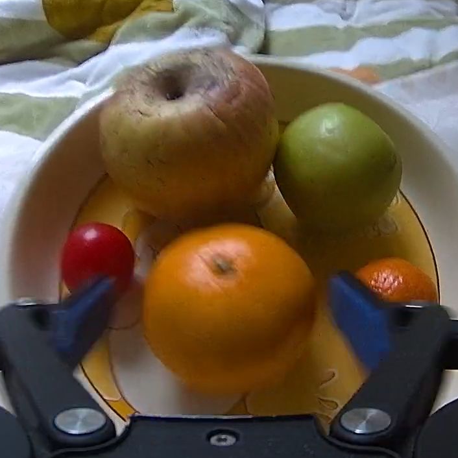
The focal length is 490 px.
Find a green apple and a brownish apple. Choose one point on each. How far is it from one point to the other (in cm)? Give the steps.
Green apple: pixel (337, 167), depth ~ 17.5 cm
Brownish apple: pixel (188, 134), depth ~ 16.4 cm
Difference across the image ~ 5.5 cm
Depth difference = 17.5 - 16.4 = 1.1 cm
Distance = sqrt(difference across the image**2 + depth difference**2) = sqrt(5.5**2 + 1.1**2) = 5.6 cm
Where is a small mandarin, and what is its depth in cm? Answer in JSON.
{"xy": [396, 280], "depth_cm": 15.7}
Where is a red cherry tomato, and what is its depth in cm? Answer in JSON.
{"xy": [97, 257], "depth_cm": 16.6}
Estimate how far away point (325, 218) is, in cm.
18.1
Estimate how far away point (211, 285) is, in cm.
14.2
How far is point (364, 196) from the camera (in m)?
0.177
